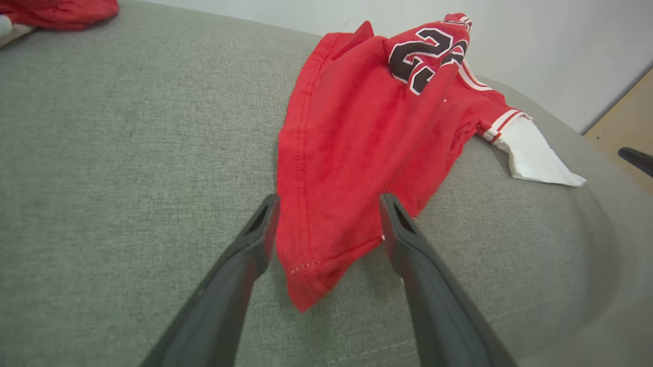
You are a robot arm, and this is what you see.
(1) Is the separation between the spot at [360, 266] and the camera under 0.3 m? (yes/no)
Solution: Yes.
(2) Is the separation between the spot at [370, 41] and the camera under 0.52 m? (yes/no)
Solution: Yes.
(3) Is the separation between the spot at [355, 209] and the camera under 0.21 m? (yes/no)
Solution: Yes.
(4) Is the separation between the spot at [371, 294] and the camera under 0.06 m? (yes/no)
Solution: No.
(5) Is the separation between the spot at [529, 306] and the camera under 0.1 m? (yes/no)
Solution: No.
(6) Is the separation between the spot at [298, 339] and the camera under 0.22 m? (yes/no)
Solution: Yes.
